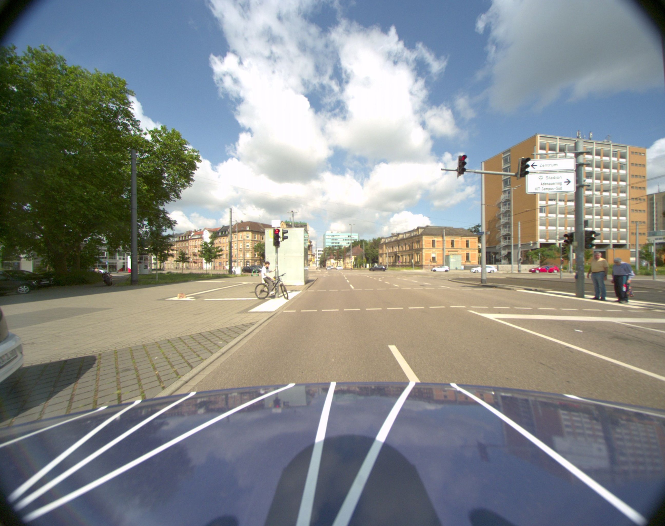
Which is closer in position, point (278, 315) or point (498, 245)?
point (278, 315)

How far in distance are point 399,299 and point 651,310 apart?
8456mm

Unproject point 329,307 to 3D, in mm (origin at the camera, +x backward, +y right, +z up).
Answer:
(-8952, -150, -1604)

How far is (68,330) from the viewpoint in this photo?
254 inches

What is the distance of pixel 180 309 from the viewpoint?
30.7 ft

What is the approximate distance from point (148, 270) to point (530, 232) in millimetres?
95622

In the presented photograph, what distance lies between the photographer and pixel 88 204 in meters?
15.8

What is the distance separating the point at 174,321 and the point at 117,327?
139 cm

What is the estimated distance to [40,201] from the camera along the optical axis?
18.2m

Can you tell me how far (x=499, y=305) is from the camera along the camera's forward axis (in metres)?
8.72

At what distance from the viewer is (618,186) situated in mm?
72501

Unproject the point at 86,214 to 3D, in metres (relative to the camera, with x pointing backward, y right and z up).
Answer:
(-18.59, -19.72, 4.02)

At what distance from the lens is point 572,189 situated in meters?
10.2

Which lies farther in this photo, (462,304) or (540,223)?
(540,223)

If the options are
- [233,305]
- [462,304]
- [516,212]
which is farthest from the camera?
[516,212]

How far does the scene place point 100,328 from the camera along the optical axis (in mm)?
6661

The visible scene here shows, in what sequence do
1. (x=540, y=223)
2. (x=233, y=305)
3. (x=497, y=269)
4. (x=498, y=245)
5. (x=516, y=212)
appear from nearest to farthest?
(x=233, y=305)
(x=497, y=269)
(x=540, y=223)
(x=516, y=212)
(x=498, y=245)

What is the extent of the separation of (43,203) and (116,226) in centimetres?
492

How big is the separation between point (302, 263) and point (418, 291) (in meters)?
8.17

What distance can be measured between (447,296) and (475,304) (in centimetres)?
191

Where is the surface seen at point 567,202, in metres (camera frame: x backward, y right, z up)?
(-68.33, 68.44, 18.58)

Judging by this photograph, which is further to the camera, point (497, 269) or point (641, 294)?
point (497, 269)

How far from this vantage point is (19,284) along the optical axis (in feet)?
44.8
